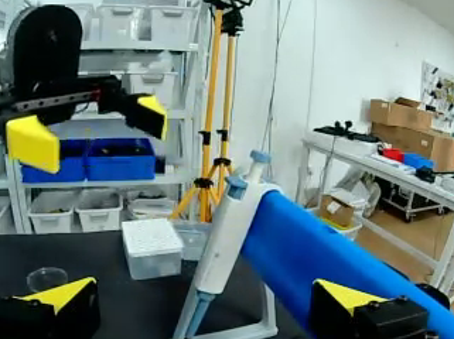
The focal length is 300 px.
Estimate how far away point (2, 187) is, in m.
1.588
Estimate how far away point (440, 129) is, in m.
3.443
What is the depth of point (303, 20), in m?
2.424
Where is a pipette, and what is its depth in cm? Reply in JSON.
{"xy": [222, 238], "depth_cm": 26.2}
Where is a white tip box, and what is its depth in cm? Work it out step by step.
Pixel: (152, 249)
Opposite edges: (125, 252), (183, 243)
Span in the image = √((183 − 125)² + (252 − 243)²) = 59 px
Real span ≈ 11.0 cm
Depth = focal length × real span ÷ span in the image = 300 × 11.0 ÷ 59 = 55.9 cm
